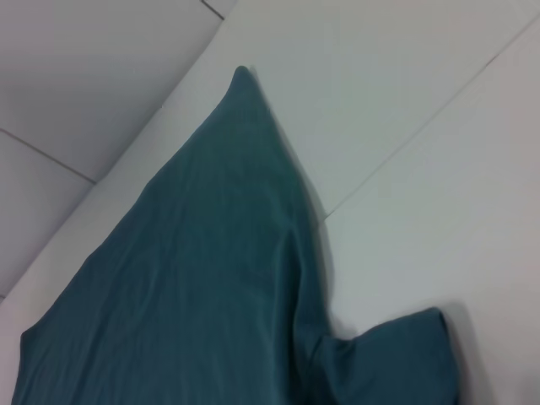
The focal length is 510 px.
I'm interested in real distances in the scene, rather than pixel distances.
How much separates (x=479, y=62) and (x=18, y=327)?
0.860 meters

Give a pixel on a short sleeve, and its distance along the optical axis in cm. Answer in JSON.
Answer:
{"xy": [397, 359], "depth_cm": 24.2}

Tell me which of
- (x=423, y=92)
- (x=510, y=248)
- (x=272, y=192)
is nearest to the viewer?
(x=510, y=248)

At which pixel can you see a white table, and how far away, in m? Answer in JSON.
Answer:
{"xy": [422, 169], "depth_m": 0.305}

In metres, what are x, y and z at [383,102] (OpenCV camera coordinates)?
(0.079, -0.074, 0.372)

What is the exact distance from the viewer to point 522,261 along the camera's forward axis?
8.92 inches

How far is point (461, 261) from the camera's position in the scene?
0.820 ft

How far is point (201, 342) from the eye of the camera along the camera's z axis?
15.49 inches

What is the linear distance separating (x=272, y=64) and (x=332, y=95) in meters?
0.174

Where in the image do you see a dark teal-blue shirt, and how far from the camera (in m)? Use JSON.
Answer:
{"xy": [211, 278], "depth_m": 0.433}

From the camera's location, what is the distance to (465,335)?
0.229m

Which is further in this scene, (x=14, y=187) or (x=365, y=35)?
(x=14, y=187)

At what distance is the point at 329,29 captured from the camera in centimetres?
51.4

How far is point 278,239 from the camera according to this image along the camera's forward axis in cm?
37.8

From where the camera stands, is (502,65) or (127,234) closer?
(502,65)

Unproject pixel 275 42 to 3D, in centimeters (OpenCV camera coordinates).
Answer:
(0.1, -19.5, 61.7)

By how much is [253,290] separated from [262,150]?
153mm

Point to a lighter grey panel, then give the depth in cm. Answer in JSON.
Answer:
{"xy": [76, 76], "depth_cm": 85.8}

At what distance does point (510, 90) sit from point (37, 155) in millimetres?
861

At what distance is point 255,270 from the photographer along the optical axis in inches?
15.14

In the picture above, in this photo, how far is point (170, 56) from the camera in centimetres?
86.3
